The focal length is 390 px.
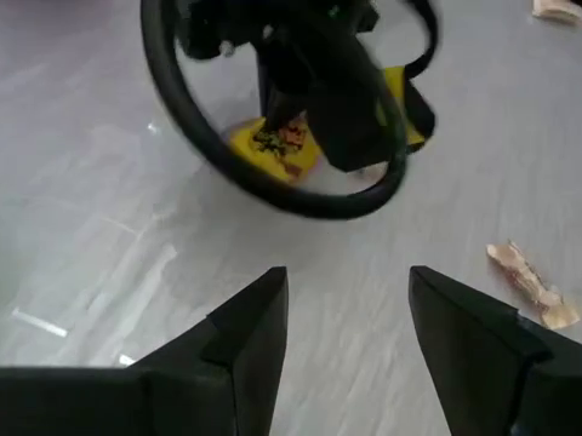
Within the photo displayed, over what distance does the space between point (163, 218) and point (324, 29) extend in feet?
0.49

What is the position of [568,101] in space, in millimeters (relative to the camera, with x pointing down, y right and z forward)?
(-135, 319, 434)

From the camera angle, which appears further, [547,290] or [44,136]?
[547,290]

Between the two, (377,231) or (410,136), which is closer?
(410,136)

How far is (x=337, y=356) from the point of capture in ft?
0.80

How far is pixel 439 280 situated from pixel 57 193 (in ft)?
0.77

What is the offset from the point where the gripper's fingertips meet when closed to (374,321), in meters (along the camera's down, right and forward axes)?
(0.049, 0.040, 0.152)

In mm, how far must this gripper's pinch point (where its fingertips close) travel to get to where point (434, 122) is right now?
119

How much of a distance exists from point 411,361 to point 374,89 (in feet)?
0.58

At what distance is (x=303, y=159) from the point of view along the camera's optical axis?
27.8 cm

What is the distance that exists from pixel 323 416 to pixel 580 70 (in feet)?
1.69

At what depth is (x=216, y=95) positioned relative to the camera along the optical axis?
0.30 metres

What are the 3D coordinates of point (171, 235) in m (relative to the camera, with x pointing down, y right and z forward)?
(0.011, -0.075, 0.250)

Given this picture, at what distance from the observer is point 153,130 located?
0.28 m

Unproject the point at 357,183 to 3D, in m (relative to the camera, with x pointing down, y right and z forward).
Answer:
(-0.027, 0.052, 0.305)

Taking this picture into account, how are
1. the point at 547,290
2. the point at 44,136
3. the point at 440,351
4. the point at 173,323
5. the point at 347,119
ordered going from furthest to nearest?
the point at 547,290 → the point at 44,136 → the point at 173,323 → the point at 347,119 → the point at 440,351

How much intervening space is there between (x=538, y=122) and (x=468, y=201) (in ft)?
0.52

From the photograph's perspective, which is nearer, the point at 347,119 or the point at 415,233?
the point at 347,119

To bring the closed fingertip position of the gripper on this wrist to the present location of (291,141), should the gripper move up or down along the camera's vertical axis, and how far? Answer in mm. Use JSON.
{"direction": "up", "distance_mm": 75}

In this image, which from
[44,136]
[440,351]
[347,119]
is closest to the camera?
[440,351]

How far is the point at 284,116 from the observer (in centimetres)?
26.6

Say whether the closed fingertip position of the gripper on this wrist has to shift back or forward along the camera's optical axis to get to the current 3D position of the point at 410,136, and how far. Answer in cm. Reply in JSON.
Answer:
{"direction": "forward", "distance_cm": 7.5}

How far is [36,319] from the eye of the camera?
0.697 ft

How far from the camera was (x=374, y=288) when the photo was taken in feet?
0.89

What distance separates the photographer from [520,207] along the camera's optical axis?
0.34 m

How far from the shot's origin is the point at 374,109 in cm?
17.3

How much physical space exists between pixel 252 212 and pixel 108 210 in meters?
0.09
